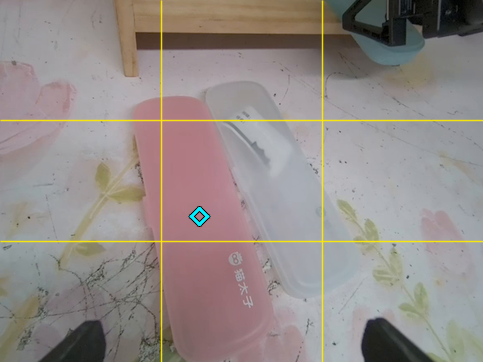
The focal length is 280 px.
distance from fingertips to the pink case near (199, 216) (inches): 5.2
